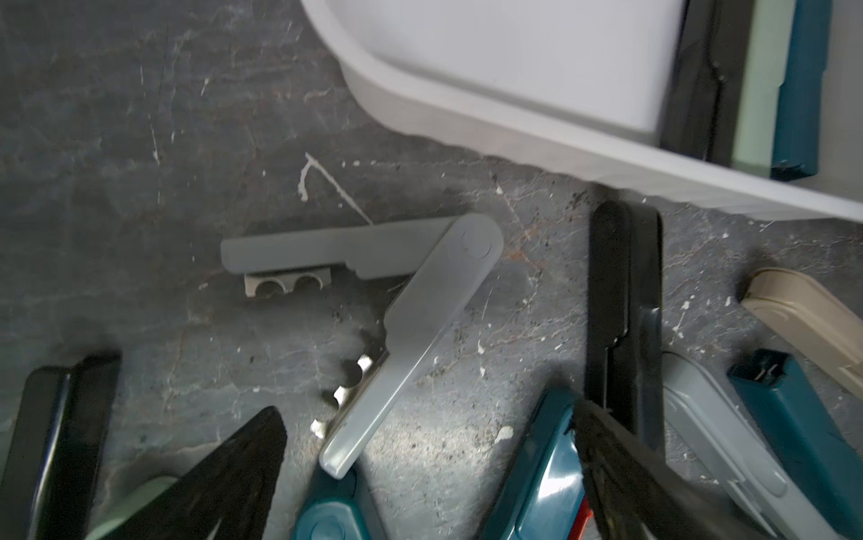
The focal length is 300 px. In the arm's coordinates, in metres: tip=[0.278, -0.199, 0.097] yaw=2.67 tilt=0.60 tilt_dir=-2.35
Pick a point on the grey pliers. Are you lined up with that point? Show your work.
Grey pliers: pixel (435, 289)
Where the gripper would land if lowered straight down: (408, 378)
Error right in the image ≈ 0.014 m
Error up in the image ≈ 0.042 m
Image right, in the arm's axes = (cos(yaw), sin(yaw)) = (cos(2.67), sin(2.67)) = (-0.891, 0.454)
Image up, in the arm's axes = (-sin(yaw), cos(yaw)) = (-0.454, -0.891)
Move = error right × image right + error up × image up = 0.014 × (-0.891, 0.454) + 0.042 × (-0.454, -0.891) = (-0.032, -0.031) m
Target = tip + move = (0.278, -0.199) + (-0.032, -0.031) = (0.246, -0.230) m
Distance to move = √((-0.032)² + (-0.031)²) = 0.045 m
Lined up (within 0.02 m)? 0.045 ≥ 0.02, so no
